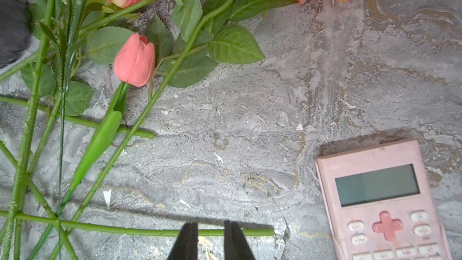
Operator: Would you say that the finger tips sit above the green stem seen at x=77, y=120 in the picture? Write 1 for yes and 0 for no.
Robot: 0
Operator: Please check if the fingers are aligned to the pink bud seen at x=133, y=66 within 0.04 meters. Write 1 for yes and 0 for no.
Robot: 0
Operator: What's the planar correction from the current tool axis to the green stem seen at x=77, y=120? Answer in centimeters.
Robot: 15 centimeters to the left / 3 centimeters down
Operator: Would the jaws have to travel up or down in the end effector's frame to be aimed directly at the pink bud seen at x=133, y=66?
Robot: up
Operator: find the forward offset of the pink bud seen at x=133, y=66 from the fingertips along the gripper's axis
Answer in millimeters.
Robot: 134 millimeters
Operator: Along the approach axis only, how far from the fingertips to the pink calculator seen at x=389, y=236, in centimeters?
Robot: 6 centimeters
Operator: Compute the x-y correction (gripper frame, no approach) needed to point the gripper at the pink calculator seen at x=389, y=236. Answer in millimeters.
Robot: 143 millimeters to the right / 82 millimeters down
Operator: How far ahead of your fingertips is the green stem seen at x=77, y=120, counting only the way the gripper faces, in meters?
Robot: 0.15 meters
